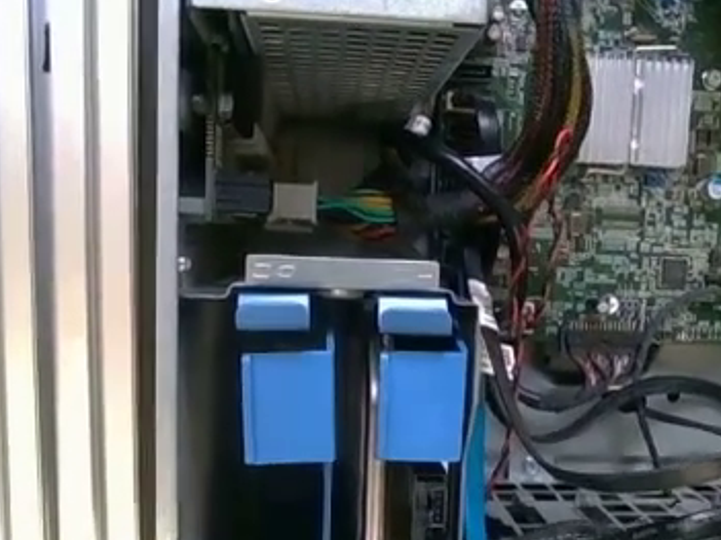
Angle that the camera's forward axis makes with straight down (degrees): 3°
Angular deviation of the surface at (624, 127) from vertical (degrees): 87°
